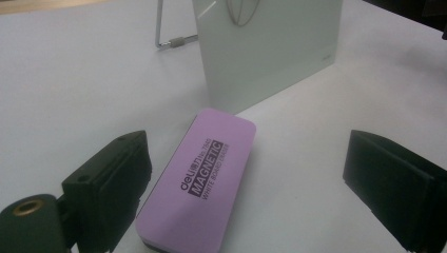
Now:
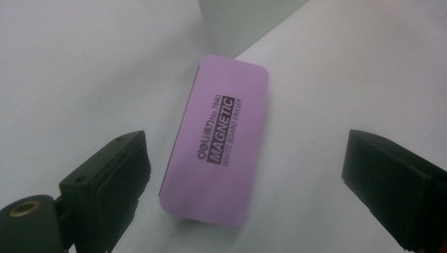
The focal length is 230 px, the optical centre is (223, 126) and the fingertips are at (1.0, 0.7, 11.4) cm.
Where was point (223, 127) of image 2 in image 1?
[209, 165]
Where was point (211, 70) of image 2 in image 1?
[206, 118]
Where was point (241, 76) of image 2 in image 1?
[232, 126]
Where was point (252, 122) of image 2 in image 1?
[236, 165]
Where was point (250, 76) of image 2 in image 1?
[240, 127]
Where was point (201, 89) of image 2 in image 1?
[195, 132]
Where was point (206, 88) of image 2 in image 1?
[199, 132]
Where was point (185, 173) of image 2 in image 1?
[165, 201]
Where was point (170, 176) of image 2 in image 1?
[150, 201]
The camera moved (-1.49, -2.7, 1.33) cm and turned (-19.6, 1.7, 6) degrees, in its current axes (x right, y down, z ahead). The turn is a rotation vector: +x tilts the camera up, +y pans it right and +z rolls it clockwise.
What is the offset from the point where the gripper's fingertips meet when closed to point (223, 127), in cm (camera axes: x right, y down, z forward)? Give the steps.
Match in image 1: (209, 165)
Lens distortion: small
Without the rotation = (209, 165) rotated by (19.6, -1.7, -6) degrees = (202, 87)
Shift in y = 87 - 127 = -40 px
Pixels from centre = 87 - 126 = -39 px
Depth = (focal length * move down - pixels from centre * move ahead) / shift = (230 * (-2.7) - (-39) * 1.33) / (-40) = (-621 - (-51.87)) / (-40) = -569.13 / (-40) = 14.2 cm
Right of the camera = (x - centre x) * depth / focal length = (223 - 223) * 14.2 / 230 = 0.0 cm
Down from the camera = (y - centre y) * depth / focal length = (127 - 126) * 14.2 / 230 = 0.1 cm
Offset = (right, down, depth) - fingertips = (0.0, 0.1, 14.2) - (1.0, 0.7, 11.4) = (-1.0, -0.6, 2.8) cm
Between the fingers? no
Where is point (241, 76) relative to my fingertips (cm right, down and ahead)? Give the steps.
Match in image 1: (232, 126)
Lens distortion: small
Without the rotation = (232, 126) rotated by (19.6, -1.7, -6) degrees = (221, 44)
Shift in y = 44 - 76 = -32 px
Pixels from centre = 44 - 126 = -82 px
Depth = (focal length * move down - pixels from centre * move ahead) / shift = (230 * (-2.7) - (-82) * 1.33) / (-32) = (-621 - (-109.06)) / (-32) = -511.94 / (-32) = 16.0 cm
Right of the camera = (x - centre x) * depth / focal length = (241 - 223) * 16.0 / 230 = 1.3 cm
Down from the camera = (y - centre y) * depth / focal length = (76 - 126) * 16.0 / 230 = -3.5 cm
Offset = (right, down, depth) - fingertips = (1.3, -3.5, 16.0) - (1.0, 0.7, 11.4) = (0.3, -4.2, 4.6) cm
Between the fingers? no
